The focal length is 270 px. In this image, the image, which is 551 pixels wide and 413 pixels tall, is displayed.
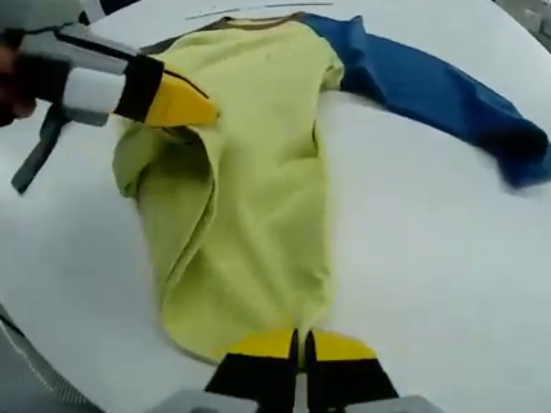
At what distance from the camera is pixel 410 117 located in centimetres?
19.2

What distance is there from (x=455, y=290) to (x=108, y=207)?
0.249m

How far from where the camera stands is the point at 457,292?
118mm

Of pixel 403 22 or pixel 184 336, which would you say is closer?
pixel 184 336

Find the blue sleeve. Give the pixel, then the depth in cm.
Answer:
(440, 103), 19.2 cm

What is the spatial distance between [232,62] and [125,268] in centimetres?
23.1

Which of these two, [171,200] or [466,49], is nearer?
[171,200]

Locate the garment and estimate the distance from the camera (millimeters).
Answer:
(260, 180), 162 millimeters

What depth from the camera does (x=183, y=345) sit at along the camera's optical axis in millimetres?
124

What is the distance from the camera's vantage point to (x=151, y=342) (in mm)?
132

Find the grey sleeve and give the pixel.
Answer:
[35,152]

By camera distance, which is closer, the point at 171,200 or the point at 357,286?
the point at 357,286

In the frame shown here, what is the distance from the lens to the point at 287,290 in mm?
126

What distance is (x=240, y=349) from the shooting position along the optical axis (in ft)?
0.291

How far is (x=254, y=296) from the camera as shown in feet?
0.416

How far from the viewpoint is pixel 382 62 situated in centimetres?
23.0

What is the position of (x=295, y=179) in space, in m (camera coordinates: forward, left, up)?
(0.161, -0.012, 0.016)

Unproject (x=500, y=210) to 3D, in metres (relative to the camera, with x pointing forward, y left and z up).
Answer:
(0.135, -0.149, -0.003)

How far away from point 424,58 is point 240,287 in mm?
290

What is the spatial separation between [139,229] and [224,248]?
0.251 feet

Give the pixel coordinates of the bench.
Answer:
[479, 257]
